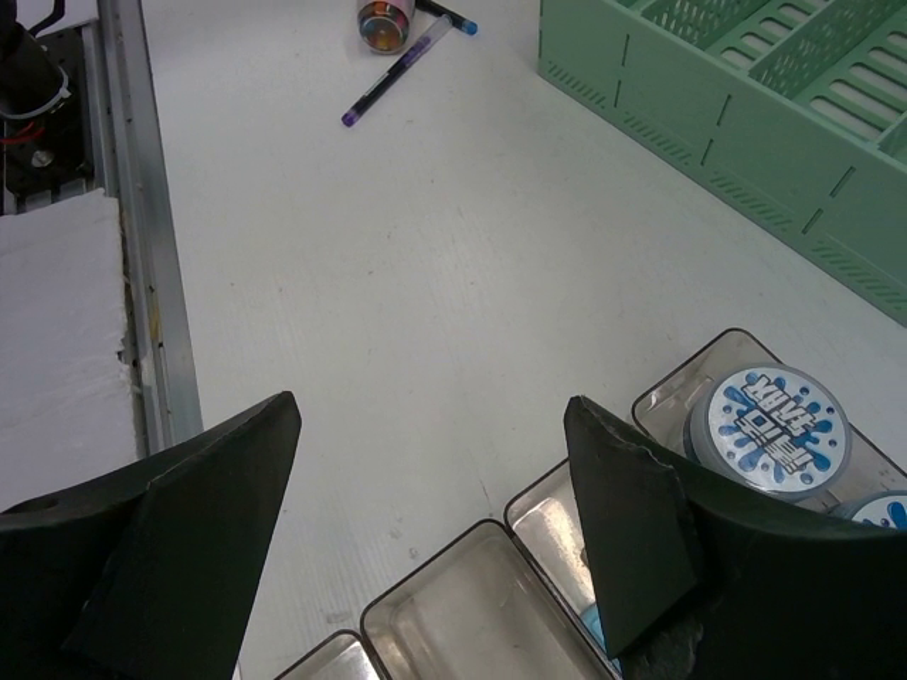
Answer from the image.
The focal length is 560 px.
I need to line up with the tray at x=474, y=615. How far sideways? Report lengths in mm.
Answer: right: 17
After a 800 mm push forward along its pointing axis, is the end effector still shy of the marker at x=435, y=31? Reply YES or NO.
Answer: NO.
